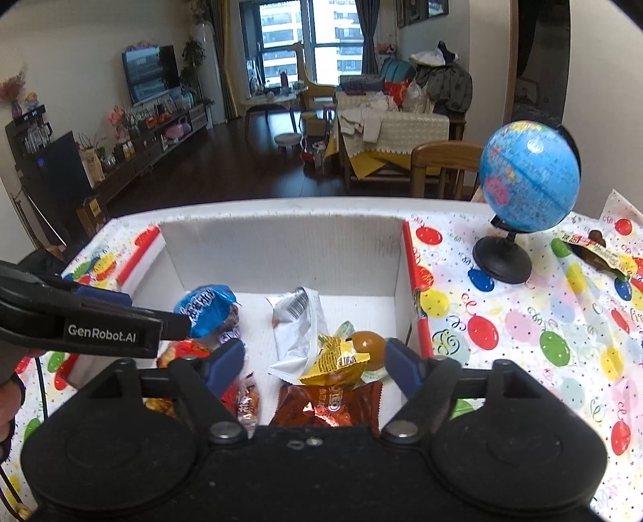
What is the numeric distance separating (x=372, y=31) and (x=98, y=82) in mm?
3697

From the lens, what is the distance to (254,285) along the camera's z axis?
1.179ft

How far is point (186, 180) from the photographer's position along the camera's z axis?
2.52m

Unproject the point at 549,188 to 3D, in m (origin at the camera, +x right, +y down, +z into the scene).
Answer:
(0.246, -0.090, 0.236)

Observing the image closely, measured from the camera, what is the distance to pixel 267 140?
10.286 feet

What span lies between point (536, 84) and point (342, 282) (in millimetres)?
5374

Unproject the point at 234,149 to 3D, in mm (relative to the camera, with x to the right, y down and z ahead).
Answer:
(-905, -1363, 3012)

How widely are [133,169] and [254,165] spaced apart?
1224 mm

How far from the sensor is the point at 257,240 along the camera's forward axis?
31.8 cm

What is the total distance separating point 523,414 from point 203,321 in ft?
0.91

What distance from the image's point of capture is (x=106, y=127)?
2.21 meters

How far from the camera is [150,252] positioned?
294 mm

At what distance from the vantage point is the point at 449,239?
0.42 m

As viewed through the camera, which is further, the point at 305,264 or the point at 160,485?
the point at 305,264

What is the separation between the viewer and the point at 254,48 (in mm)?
3678

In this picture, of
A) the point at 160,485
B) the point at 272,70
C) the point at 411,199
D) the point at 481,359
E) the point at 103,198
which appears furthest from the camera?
the point at 272,70

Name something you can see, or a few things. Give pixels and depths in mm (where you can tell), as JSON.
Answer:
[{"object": "yellow packet", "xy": [338, 357], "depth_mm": 234}, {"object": "balloon-print tablecloth", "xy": [502, 321], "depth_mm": 303}, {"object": "dark wrapper", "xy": [589, 255]}, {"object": "orange jelly cup", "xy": [370, 345], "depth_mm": 258}, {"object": "brown packet", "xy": [330, 402], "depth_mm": 204}, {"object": "blue globe", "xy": [531, 177], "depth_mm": 243}]
